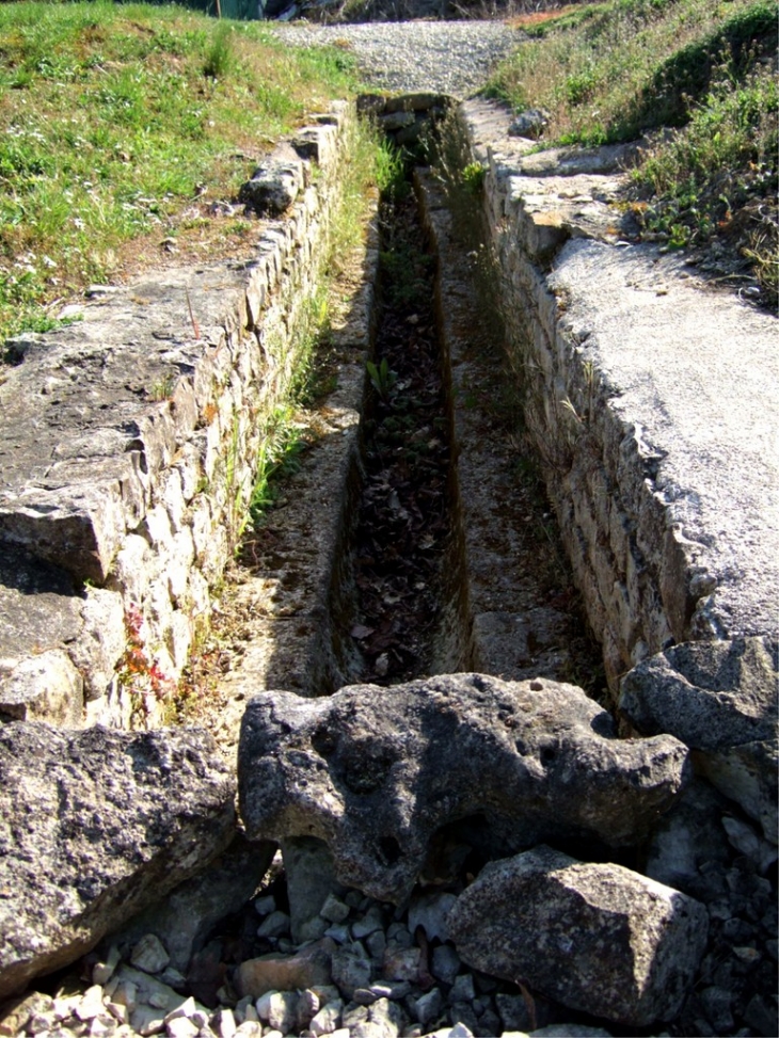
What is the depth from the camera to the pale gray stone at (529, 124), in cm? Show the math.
Edge pixels: (509, 124), (548, 124)
Real size across the view ≈ 34.8 cm
Size in pixels = 548 − 509 = 39 px
Focal length ≈ 990 px
Distance = focal length × real size / size in pixels = 990 × 34.8 / 39 = 883.4 cm
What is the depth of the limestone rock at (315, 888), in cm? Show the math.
Edge pixels: (288, 838), (299, 939)
Real size across the view ≈ 22.5 cm
Size in pixels = √((299 − 288)² + (939 − 838)²) = 102 px
Distance = focal length × real size / size in pixels = 990 × 22.5 / 102 = 218.4 cm
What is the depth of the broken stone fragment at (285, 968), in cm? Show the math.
Edge pixels: (235, 985), (331, 958)
Real size across the view ≈ 20.5 cm
Size in pixels = √((331 − 235)² + (985 − 958)²) = 100 px
Distance = focal length × real size / size in pixels = 990 × 20.5 / 100 = 202.9 cm
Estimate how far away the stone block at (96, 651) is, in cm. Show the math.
Edge pixels: (118, 593), (85, 700)
Real size across the view ≈ 34.2 cm
Size in pixels = √((118 − 85)² + (700 − 593)²) = 112 px
Distance = focal length × real size / size in pixels = 990 × 34.2 / 112 = 302.3 cm
